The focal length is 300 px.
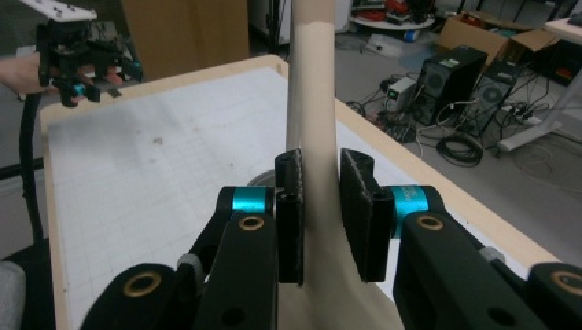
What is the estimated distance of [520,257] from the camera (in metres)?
0.401

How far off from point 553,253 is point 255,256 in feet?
5.146

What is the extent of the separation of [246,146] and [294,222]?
0.485 m

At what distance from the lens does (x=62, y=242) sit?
0.391m

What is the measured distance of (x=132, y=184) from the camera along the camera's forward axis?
47.0cm

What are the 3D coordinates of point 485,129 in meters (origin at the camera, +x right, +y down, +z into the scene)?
(1.146, -0.204, 1.750)

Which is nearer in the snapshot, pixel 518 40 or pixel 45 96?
pixel 45 96

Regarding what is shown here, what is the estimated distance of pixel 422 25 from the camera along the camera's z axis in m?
2.671

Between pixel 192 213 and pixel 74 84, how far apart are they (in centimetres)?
24.1

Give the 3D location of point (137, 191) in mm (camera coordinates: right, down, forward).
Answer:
(-236, 42, 459)

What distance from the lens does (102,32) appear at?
2013 mm

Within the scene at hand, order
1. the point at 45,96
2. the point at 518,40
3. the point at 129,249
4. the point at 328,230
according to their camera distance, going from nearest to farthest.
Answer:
the point at 328,230 → the point at 129,249 → the point at 45,96 → the point at 518,40

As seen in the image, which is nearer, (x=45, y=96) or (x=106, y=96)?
(x=106, y=96)

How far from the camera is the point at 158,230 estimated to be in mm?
410

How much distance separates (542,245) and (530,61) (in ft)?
5.553

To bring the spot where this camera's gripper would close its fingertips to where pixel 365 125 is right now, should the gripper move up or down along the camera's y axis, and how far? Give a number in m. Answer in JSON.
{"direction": "up", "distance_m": 0.086}

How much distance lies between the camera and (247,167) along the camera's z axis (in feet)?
1.670

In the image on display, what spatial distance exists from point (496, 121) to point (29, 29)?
3198 mm

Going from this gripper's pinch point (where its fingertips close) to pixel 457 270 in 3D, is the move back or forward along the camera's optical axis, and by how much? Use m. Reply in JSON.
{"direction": "back", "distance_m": 0.061}

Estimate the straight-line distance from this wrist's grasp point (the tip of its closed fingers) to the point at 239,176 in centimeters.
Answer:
39.1

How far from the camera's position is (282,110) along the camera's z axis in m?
0.642

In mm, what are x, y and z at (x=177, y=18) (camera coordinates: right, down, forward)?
(-679, -874, 1780)

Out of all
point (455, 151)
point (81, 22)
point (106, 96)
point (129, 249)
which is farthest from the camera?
point (455, 151)

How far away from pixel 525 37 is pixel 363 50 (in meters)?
1.133

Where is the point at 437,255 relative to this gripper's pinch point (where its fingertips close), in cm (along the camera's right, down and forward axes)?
(1.8, 1.0, -5.7)

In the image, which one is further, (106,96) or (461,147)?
(461,147)

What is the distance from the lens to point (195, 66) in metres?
2.019
